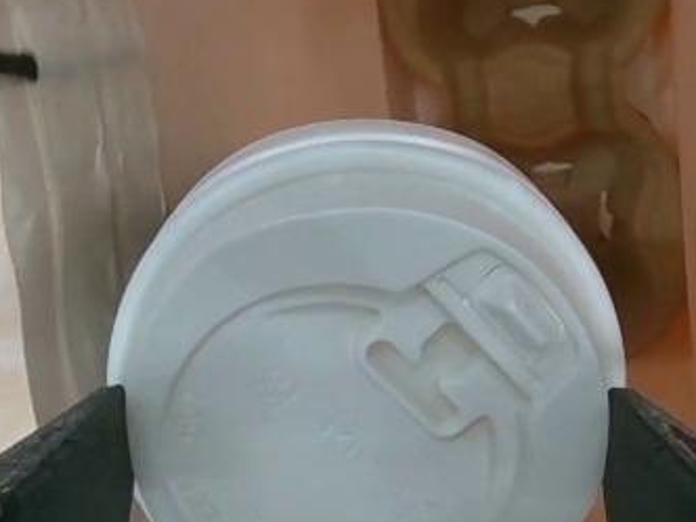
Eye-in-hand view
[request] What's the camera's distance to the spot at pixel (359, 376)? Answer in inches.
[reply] ~5.5 inches
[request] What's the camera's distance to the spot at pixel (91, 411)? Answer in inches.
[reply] ~5.0 inches
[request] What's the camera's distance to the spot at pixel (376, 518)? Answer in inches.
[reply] ~5.7 inches
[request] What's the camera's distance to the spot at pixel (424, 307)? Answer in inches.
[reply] ~5.3 inches
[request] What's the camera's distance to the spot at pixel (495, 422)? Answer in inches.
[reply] ~5.4 inches
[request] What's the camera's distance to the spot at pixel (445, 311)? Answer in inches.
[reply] ~5.3 inches
